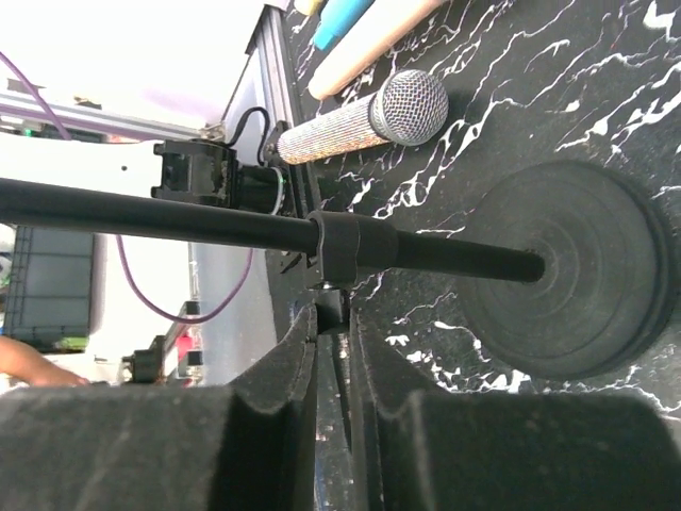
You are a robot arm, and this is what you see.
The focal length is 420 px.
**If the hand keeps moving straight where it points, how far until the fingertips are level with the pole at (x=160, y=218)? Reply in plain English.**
In the pointing direction, the distance still to close between the jaws and the pole at (x=160, y=218) is 0.6 cm.

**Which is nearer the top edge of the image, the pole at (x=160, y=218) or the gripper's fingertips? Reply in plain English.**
The pole at (x=160, y=218) is nearer the top of the image than the gripper's fingertips.

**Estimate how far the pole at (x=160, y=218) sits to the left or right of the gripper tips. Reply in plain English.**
The left/right gap between the gripper fingers and the pole at (x=160, y=218) measures 5.2 cm left.

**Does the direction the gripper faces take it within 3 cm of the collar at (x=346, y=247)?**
Yes

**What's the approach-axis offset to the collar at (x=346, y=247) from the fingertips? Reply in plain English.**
Looking down the gripper's axis, the fingertips are behind the collar at (x=346, y=247) by 1.6 cm.

